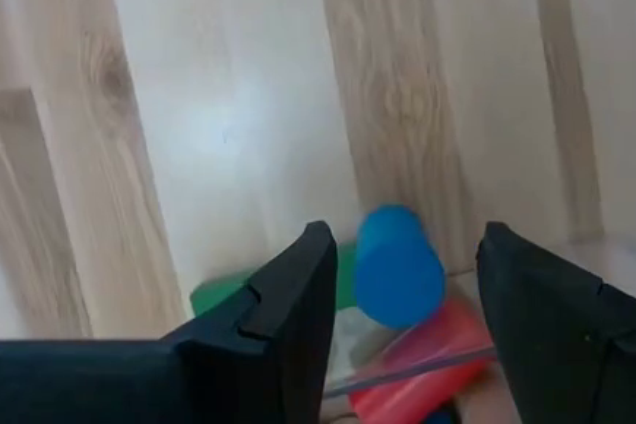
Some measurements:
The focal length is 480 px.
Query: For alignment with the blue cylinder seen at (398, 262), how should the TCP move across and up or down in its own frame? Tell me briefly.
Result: The gripper should go 0.1 in right and 1.0 in down.
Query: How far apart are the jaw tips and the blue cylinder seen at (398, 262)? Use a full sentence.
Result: The separation between the fingertips and the blue cylinder seen at (398, 262) measures 1.7 in.
